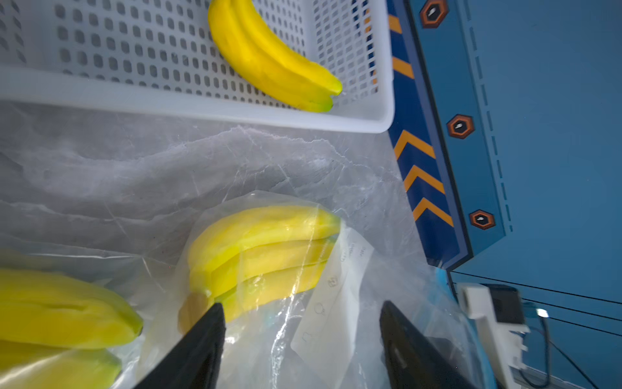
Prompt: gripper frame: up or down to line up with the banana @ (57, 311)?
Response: Shift down.

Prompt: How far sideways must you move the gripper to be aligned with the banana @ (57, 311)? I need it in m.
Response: 0.157 m to the left, roughly.

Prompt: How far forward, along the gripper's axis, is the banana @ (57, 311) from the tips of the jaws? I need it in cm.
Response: 2.9 cm along the approach axis.

